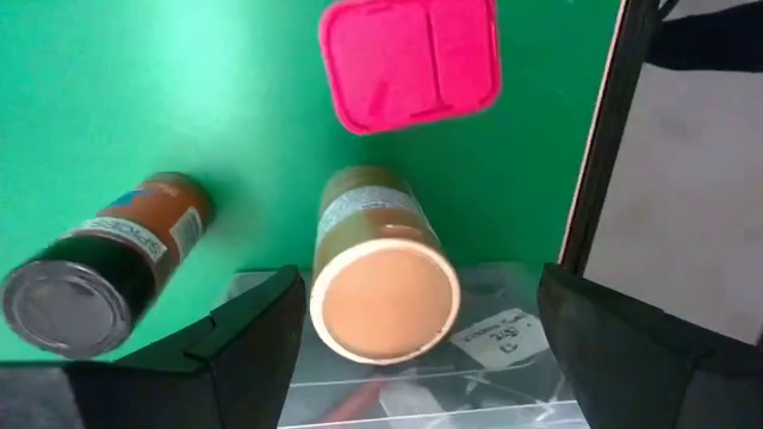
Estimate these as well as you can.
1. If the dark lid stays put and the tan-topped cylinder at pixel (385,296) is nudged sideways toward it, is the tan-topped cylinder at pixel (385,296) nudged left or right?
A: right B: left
B: left
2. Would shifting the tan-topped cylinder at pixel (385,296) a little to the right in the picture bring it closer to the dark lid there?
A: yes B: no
B: no
